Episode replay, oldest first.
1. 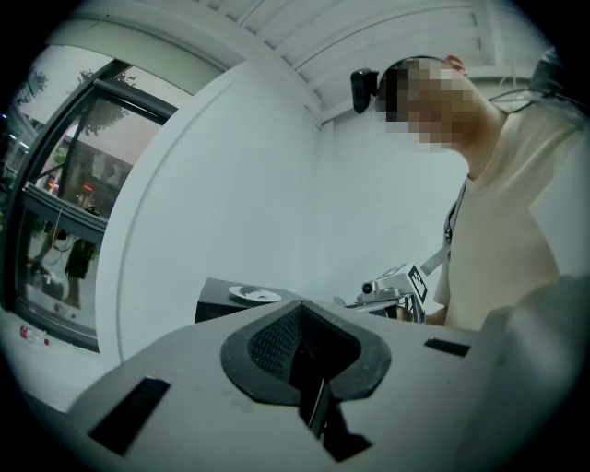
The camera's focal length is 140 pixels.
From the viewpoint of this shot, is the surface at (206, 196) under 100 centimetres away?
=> Yep
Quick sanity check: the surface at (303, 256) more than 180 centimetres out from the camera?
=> Nope
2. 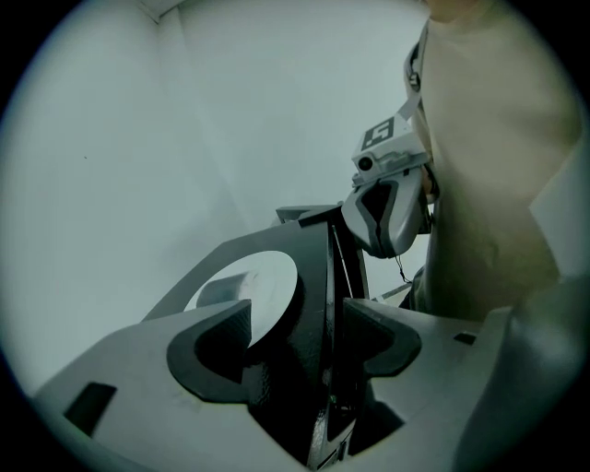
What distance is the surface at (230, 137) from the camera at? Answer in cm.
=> 50.4 centimetres
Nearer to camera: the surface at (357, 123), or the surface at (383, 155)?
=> The surface at (383, 155)
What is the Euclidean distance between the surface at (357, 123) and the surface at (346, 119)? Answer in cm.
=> 5.7 centimetres
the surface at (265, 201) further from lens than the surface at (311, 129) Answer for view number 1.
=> Nope
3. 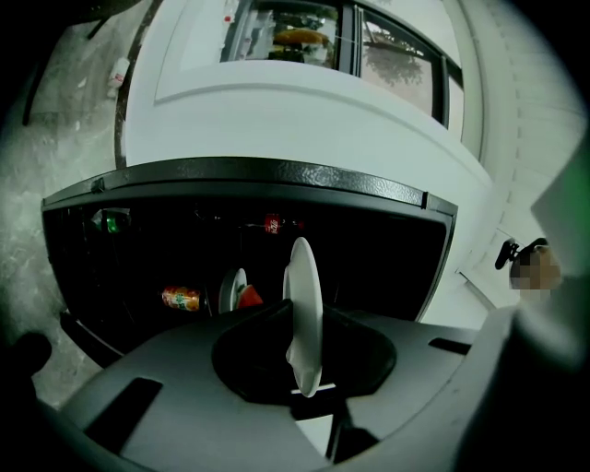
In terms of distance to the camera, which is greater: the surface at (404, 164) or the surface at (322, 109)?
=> The surface at (404, 164)
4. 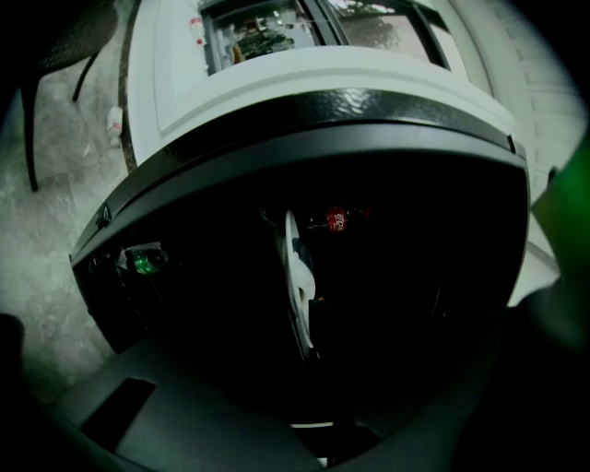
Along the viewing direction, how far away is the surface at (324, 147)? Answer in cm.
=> 4.5 centimetres
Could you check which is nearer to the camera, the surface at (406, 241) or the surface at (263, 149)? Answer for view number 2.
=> The surface at (406, 241)
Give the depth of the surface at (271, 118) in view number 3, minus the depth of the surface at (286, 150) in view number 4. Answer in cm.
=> 30.1 centimetres
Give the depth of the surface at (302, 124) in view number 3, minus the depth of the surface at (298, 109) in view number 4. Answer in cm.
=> 32.0 centimetres
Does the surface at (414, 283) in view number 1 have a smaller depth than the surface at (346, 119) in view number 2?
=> Yep
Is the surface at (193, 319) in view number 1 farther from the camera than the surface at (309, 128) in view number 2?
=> Nope
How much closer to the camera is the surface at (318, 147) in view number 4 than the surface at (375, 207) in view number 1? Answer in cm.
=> 74.2 centimetres
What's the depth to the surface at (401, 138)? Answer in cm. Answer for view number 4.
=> 4.5 centimetres
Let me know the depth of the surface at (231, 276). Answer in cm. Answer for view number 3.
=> 27.1 centimetres
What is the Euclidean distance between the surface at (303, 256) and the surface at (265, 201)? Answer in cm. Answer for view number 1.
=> 43.9 centimetres
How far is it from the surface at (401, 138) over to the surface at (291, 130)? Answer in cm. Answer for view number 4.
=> 4.7 centimetres
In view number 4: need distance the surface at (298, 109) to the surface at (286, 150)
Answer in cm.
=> 2.0 centimetres
